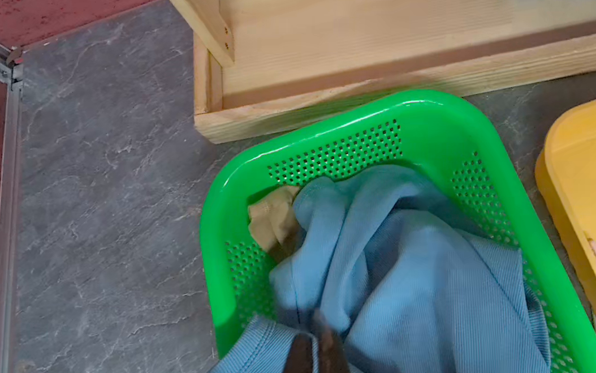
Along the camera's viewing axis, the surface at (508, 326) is 28.0 centimetres out.
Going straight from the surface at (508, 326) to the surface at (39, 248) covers 51.4 centimetres.
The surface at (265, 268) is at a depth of 39.6 centimetres.
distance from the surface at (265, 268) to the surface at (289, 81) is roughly 20.7 centimetres
